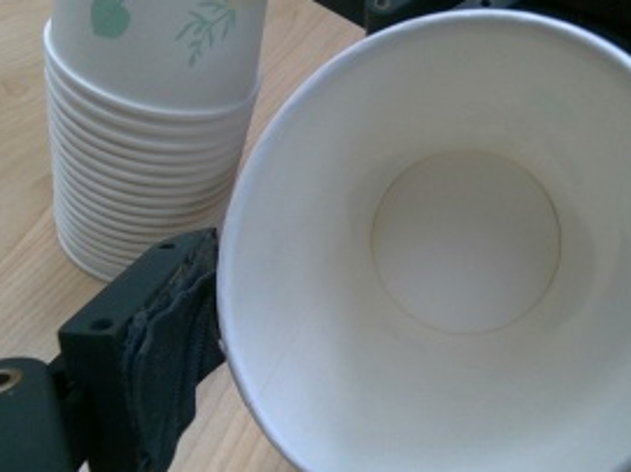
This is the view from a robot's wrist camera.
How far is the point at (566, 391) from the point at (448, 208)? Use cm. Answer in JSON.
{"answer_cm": 5.1}
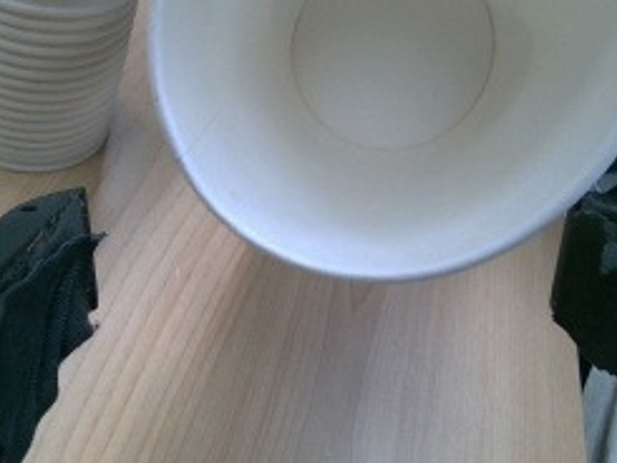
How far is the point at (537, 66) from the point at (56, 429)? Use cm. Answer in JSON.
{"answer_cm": 17.4}
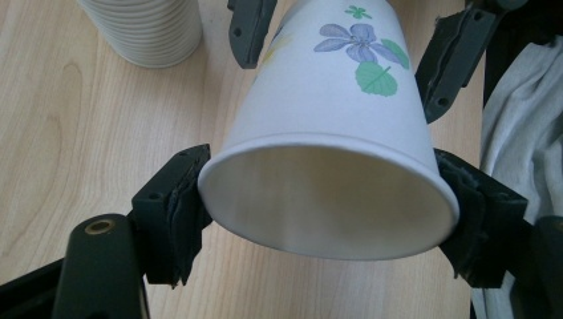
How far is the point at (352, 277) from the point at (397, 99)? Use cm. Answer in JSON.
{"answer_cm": 19.3}
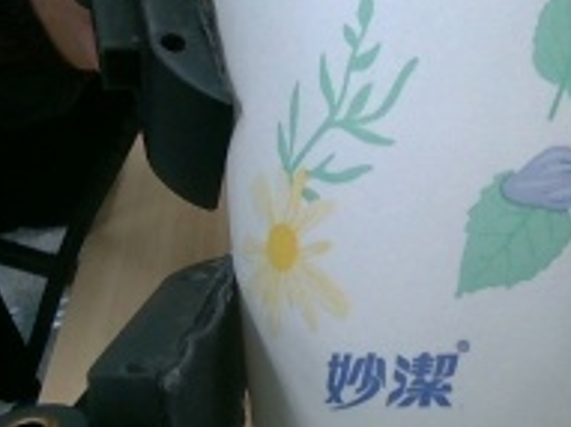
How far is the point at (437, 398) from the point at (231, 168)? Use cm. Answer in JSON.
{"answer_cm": 5.0}
